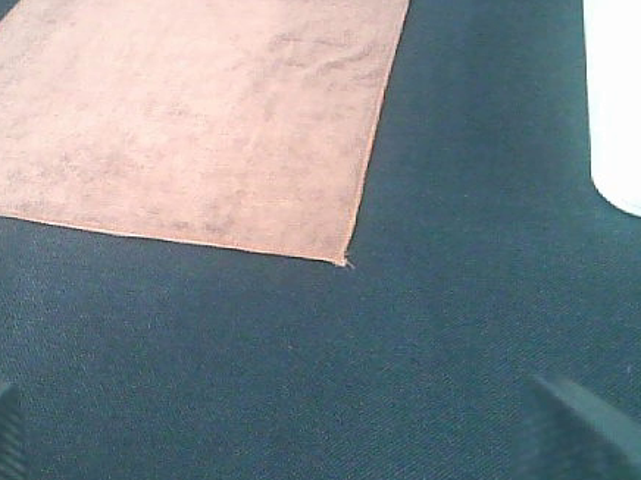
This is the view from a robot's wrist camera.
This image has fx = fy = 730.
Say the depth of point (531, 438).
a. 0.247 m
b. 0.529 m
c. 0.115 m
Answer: c. 0.115 m
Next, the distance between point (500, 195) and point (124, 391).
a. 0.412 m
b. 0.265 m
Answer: b. 0.265 m
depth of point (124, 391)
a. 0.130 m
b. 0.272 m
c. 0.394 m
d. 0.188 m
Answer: c. 0.394 m
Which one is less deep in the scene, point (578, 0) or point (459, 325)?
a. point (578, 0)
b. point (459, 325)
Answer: b. point (459, 325)
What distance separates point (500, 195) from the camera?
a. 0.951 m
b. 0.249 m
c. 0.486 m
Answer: c. 0.486 m
